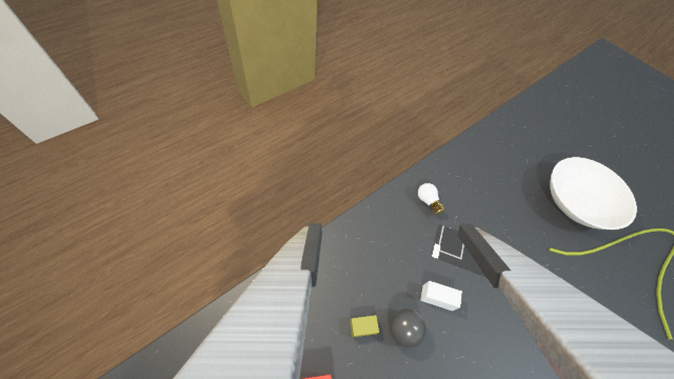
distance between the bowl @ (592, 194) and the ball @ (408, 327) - 16.1 inches
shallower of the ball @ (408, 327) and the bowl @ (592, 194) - the ball
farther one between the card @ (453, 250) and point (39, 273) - point (39, 273)
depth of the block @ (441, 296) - 15.7 inches
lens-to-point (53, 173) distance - 56.1 inches
